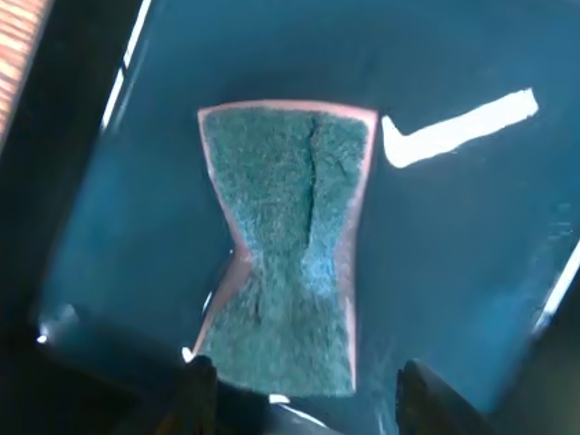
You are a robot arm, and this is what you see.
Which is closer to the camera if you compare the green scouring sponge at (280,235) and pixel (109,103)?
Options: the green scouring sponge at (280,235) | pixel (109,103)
the green scouring sponge at (280,235)
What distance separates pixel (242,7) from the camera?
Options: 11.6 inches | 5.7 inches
5.7 inches
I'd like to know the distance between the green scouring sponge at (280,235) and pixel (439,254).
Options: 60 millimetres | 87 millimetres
60 millimetres
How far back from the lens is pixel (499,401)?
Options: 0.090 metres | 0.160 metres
0.160 metres
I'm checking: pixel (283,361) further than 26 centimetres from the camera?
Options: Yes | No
No
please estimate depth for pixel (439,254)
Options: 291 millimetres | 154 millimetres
154 millimetres
